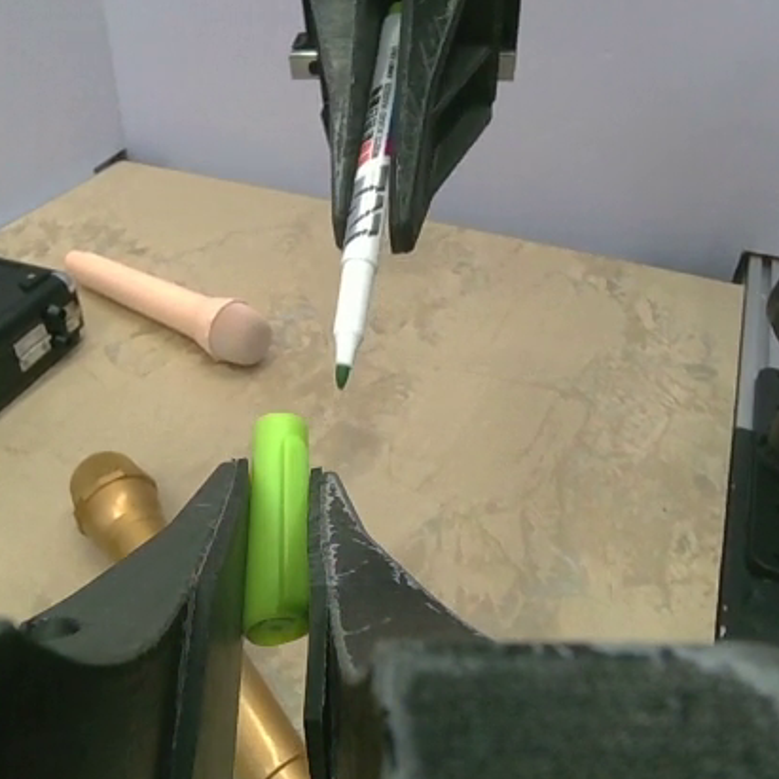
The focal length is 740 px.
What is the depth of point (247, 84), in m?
0.832
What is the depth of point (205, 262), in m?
0.709
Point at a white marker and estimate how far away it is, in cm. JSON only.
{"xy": [370, 198], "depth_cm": 20.0}
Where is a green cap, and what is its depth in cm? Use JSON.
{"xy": [277, 554], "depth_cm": 12.5}
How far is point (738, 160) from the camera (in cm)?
65.0
